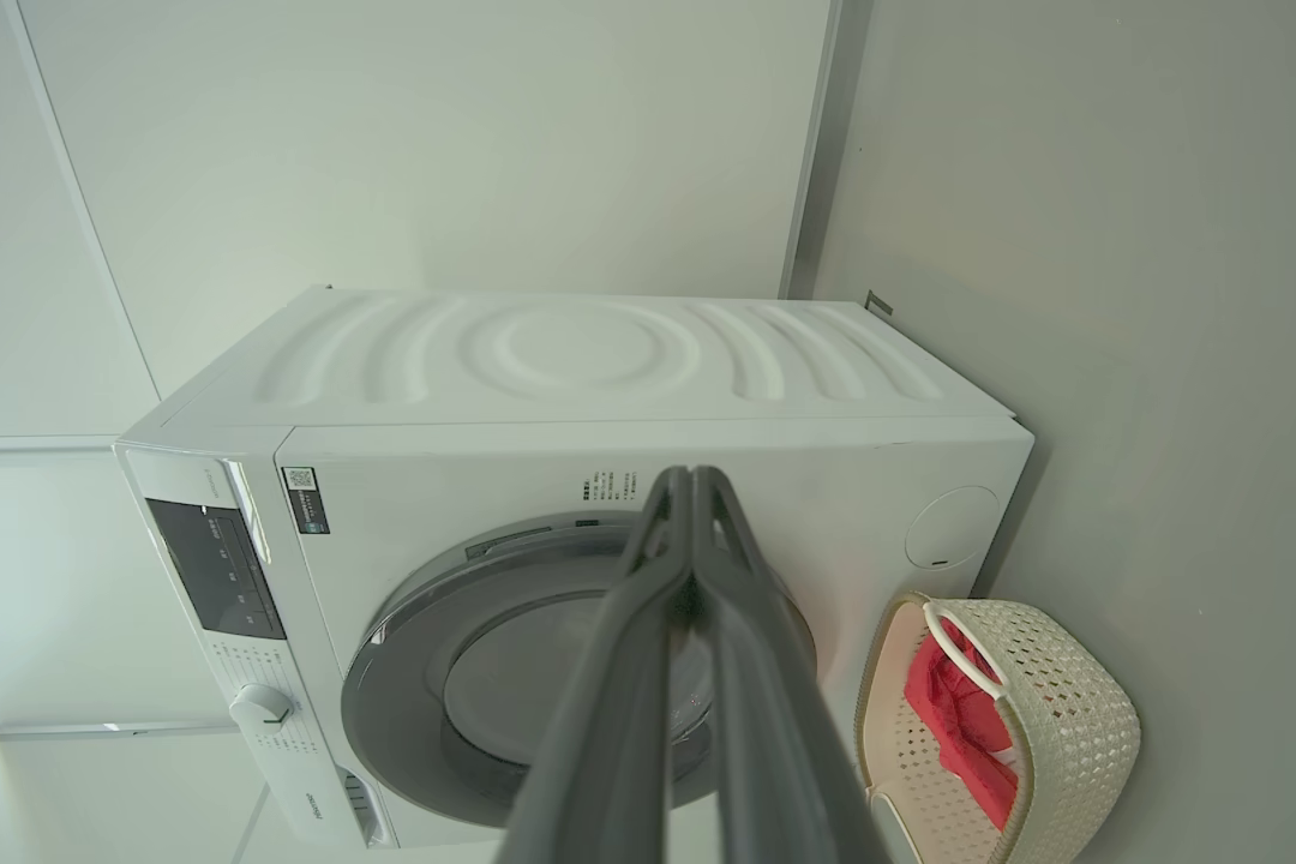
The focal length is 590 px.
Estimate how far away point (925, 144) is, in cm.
75.4
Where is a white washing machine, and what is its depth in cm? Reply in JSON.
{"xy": [390, 475], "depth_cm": 46.2}
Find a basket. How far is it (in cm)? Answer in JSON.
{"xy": [1062, 703], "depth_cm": 44.0}
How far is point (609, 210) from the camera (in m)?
0.884
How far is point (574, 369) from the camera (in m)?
0.602
